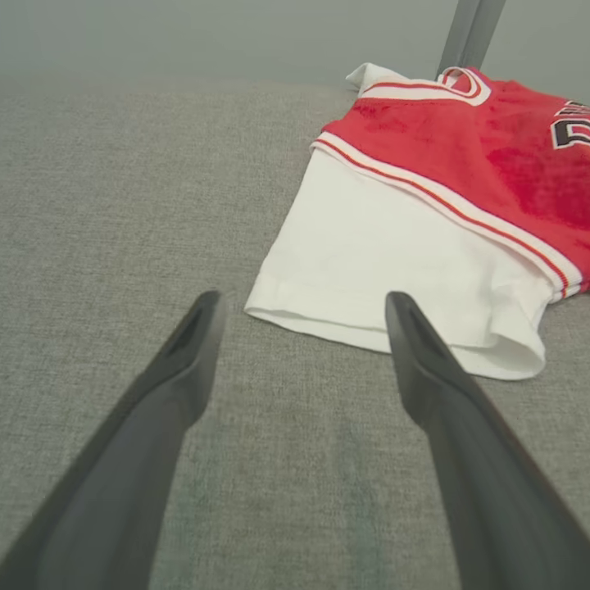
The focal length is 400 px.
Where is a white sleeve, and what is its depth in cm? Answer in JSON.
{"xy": [365, 244], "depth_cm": 19.8}
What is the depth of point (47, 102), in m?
0.276
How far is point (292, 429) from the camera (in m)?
0.141
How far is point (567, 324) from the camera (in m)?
0.178
